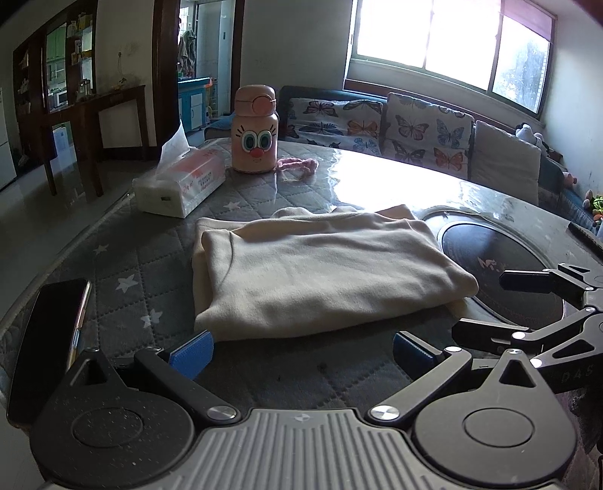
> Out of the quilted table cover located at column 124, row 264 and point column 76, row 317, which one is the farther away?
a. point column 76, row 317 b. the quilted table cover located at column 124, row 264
b
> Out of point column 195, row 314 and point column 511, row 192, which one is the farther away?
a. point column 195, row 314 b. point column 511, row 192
b
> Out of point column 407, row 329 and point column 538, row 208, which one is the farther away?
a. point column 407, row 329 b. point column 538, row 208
b
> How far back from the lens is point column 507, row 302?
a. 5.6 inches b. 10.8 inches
b
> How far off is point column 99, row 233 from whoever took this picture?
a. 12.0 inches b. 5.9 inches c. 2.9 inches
a
